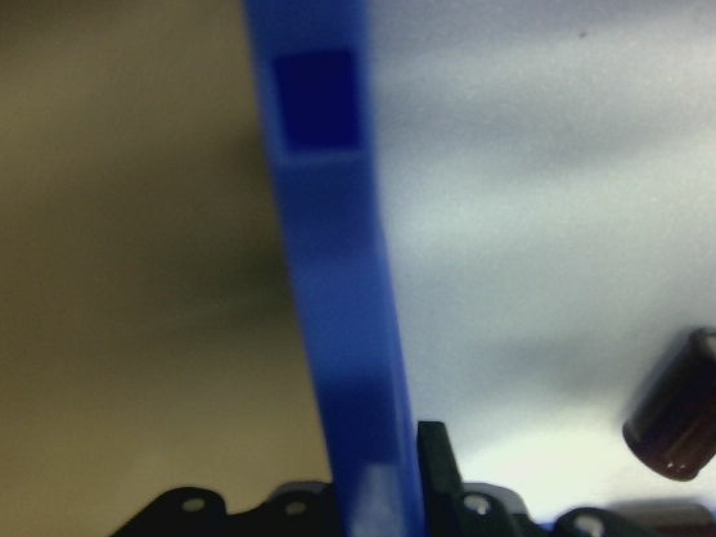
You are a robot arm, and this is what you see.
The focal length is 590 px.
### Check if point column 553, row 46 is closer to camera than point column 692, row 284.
Yes.

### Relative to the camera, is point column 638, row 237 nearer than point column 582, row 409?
Yes.

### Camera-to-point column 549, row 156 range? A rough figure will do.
221 mm.

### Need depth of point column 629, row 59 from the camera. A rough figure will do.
207 mm.

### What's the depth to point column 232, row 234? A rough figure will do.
238 mm.

